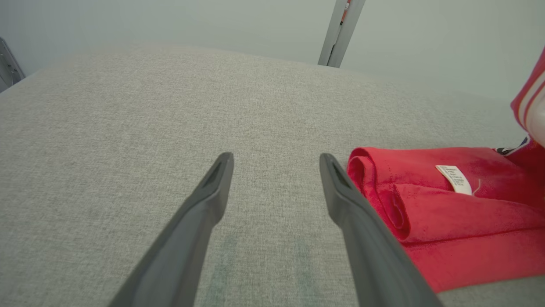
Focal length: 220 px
Prompt: Range to the spot at pixel (126, 120) in cm? Number only.
Response: 20.5

Prompt: How far apart are the spot at pixel (74, 165) and the spot at pixel (388, 240) in real space, point to point in cm? Number only.
Response: 21.7

Prompt: Is the spot at pixel (309, 287) or is the spot at pixel (403, 13) the farther one from the camera?
Response: spot at pixel (403, 13)

Prompt: When you look at this picture and think about how far things are from the camera, which would you say is nearer, the spot at pixel (305, 241) or the spot at pixel (59, 67)?
Response: spot at pixel (305, 241)

Prompt: Can you tell how far the spot at pixel (388, 240) is from the camera in cm? Number only.
Response: 6.5

Prompt: Need depth of the spot at pixel (74, 165) from the camera. Measure in cm. Number only.
Response: 16.4

